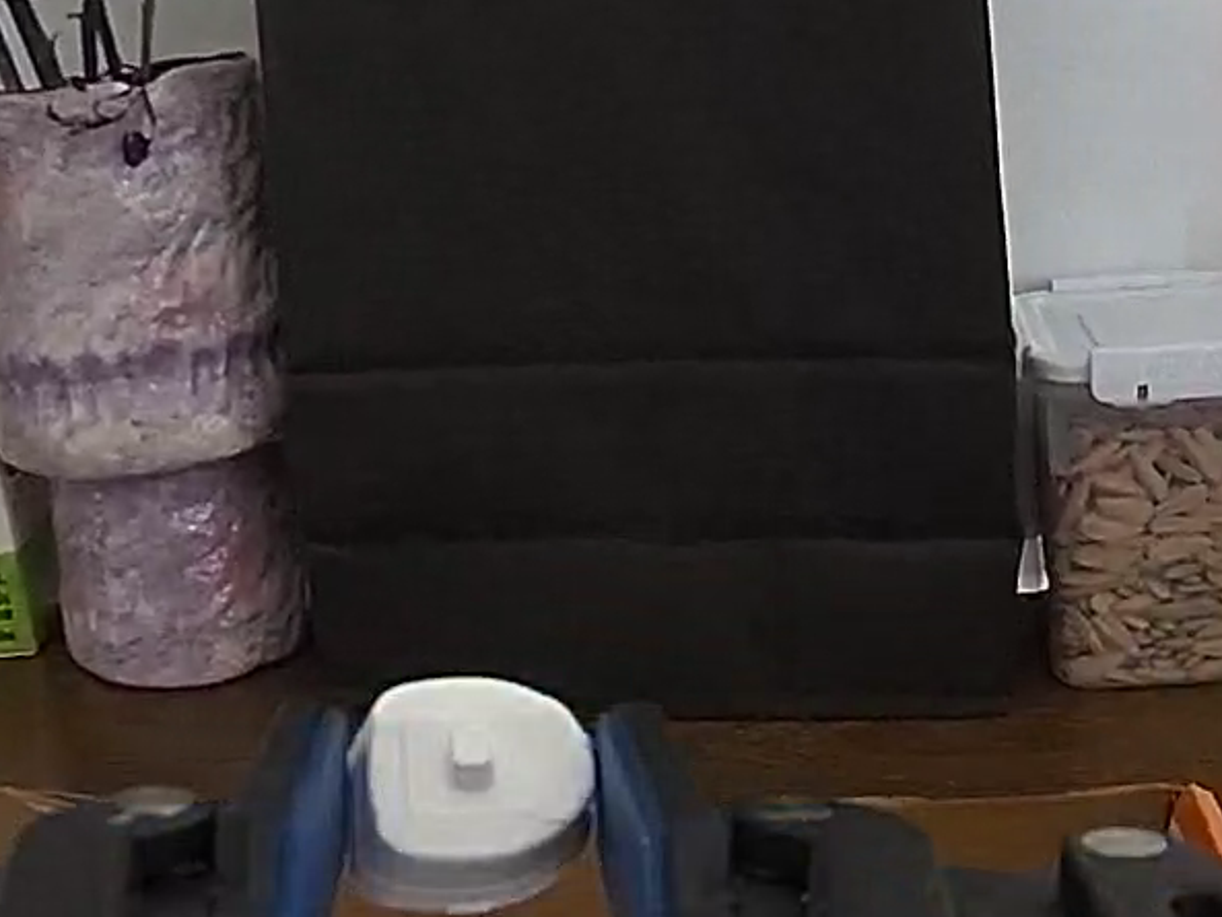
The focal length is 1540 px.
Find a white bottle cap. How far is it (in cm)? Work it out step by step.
Pixel: (472, 779)
Endpoints: (471, 676), (471, 911)
Size in pixels = 911 - 676 = 235 px
Real size ≈ 1.9 cm
Depth = focal length × real size / size in pixels = 1540 × 1.9 / 235 = 12.5 cm
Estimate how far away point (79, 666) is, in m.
0.628
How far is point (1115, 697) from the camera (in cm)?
49.2
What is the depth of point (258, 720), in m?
0.566
